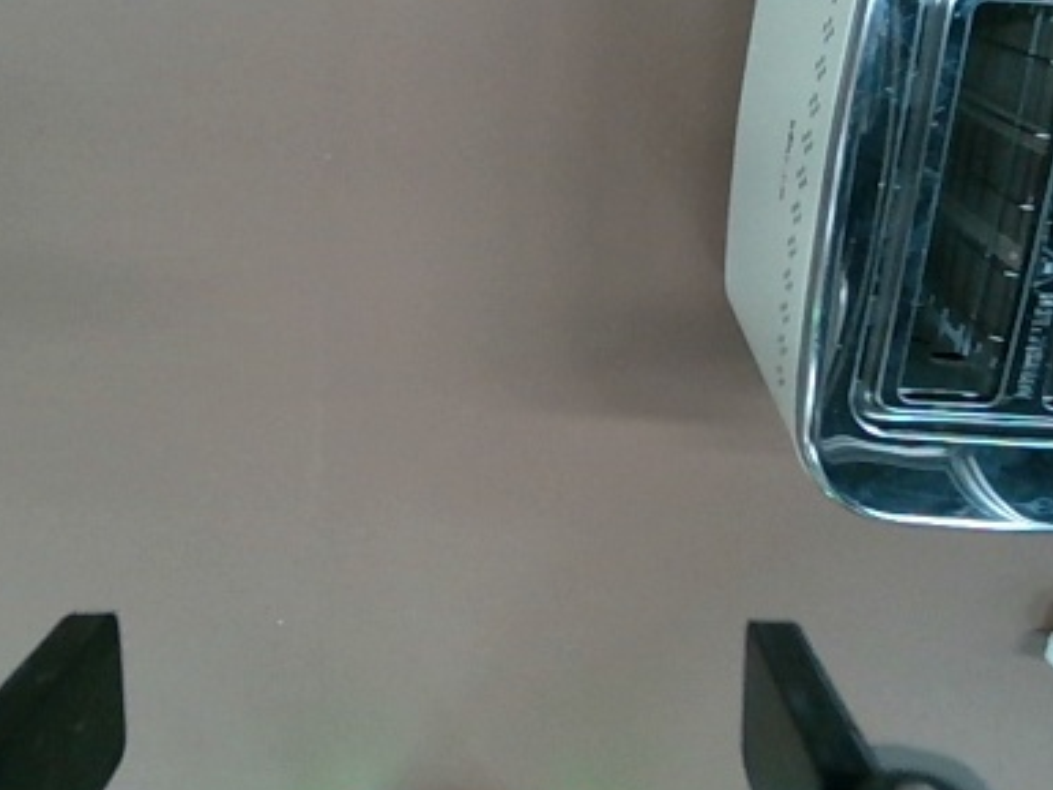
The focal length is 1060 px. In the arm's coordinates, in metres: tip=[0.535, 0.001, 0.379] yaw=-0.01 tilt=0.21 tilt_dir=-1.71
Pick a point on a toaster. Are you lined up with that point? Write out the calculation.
Toaster: at (1051, 157)
Going straight down, the gripper lands at: (502, 137)
Error right in the picture ≈ 0.184 m
Error up in the picture ≈ 0.029 m
Picture right, in the arm's axes = (cos(yaw), sin(yaw)) = (cos(-0.01), sin(-0.01)) = (1.000, -0.010)
Picture up, in the arm's axes = (-sin(yaw), cos(yaw)) = (0.010, 1.000)
Move = error right × picture right + error up × picture up = 0.184 × (1.000, -0.010) + 0.029 × (0.010, 1.000) = (0.184, 0.027) m
Goal = tip + move = (0.535, 0.001) + (0.184, 0.027) = (0.719, 0.028) m
Length of the move = √(0.184² + 0.027²) = 0.186 m
Lined up (within 0.02 m)? 0.186 ≥ 0.02, so no
